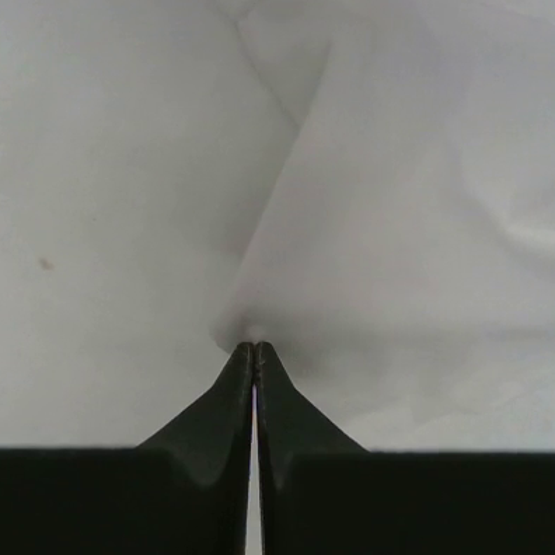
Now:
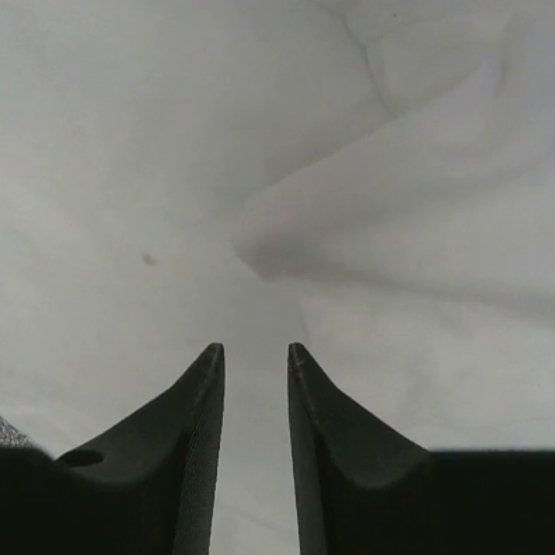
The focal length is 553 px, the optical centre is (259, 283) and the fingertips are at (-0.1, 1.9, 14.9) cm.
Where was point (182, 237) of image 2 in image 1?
[79, 237]
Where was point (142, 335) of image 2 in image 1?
[50, 346]
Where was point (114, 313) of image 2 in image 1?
[17, 325]
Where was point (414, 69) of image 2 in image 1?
[285, 41]
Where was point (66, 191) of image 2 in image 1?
out of view
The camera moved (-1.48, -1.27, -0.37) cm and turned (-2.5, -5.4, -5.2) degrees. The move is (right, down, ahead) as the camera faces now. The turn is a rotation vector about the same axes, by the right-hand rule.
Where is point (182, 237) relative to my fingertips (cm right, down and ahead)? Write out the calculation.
Same point in image 1: (79, 237)
Lens distortion: small
Corrected for the turn = (79, 237) rotated by (2.5, 5.4, 5.2) degrees = (140, 201)
Disparity in x = 140 - 182 = -42 px
Pixels from centre = 140 - 259 = -119 px
Depth = (focal length × move right - pixels from centre × move ahead) / disparity = (553 × (-1.48) - (-119) × (-0.37)) / (-42) = (-818.44 - 44.03) / (-42) = -862.47 / (-42) = 20.5 cm
Right of the camera = (x - centre x) × depth / focal length = (182 - 259) × 20.5 / 553 = -2.9 cm
Down from the camera = (y - centre y) × depth / focal length = (237 - 283) × 20.5 / 553 = -1.7 cm
From the fingertips = (right, down, depth) - fingertips = (-2.9, -1.7, 20.5) - (-0.1, 1.9, 14.9) = (-2.8, -3.6, 5.6) cm
Between the fingers? no
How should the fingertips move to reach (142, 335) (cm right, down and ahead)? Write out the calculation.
Same point in image 1: (50, 346)
Lens distortion: small
Corrected for the turn = (50, 346) rotated by (2.5, 5.4, 5.2) degrees = (105, 304)
Disparity in x = 105 - 142 = -37 px
Pixels from centre = 105 - 259 = -154 px
Depth = (focal length × move right - pixels from centre × move ahead) / disparity = (553 × (-1.48) - (-154) × (-0.37)) / (-37) = (-818.44 - 56.98) / (-37) = -875.42 / (-37) = 23.7 cm
Right of the camera = (x - centre x) × depth / focal length = (142 - 259) × 23.7 / 553 = -5.0 cm
Down from the camera = (y - centre y) × depth / focal length = (335 - 283) × 23.7 / 553 = 2.2 cm
From the fingertips = (right, down, depth) - fingertips = (-5.0, 2.2, 23.7) - (-0.1, 1.9, 14.9) = (-4.9, 0.3, 8.8) cm
Between the fingers? no
